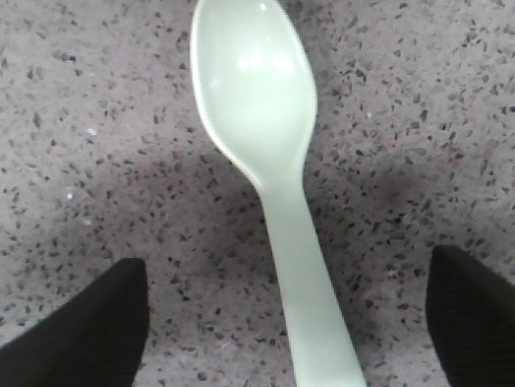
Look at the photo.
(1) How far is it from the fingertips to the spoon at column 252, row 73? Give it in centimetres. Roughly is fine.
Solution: 6cm.
